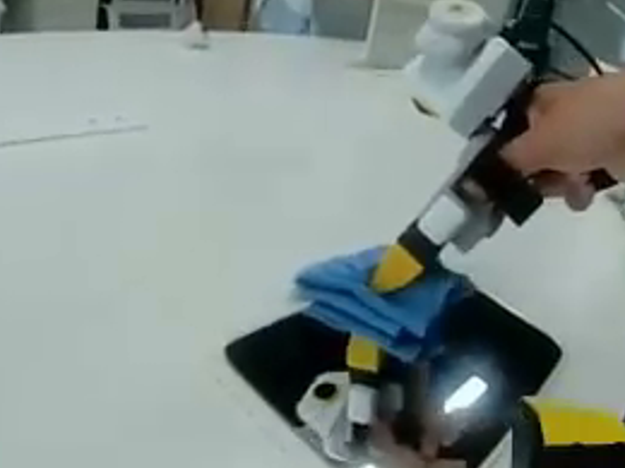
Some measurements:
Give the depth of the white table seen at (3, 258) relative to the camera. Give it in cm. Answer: Approximately 35.9 centimeters.
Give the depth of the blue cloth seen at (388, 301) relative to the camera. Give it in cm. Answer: Approximately 33.1 centimeters.
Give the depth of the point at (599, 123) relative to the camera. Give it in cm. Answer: Approximately 26.6 centimeters.
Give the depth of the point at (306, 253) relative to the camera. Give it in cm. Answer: Approximately 47.6 centimeters.
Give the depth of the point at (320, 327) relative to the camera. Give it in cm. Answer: Approximately 37.7 centimeters.
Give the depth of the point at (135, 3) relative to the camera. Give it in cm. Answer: Approximately 265.6 centimeters.
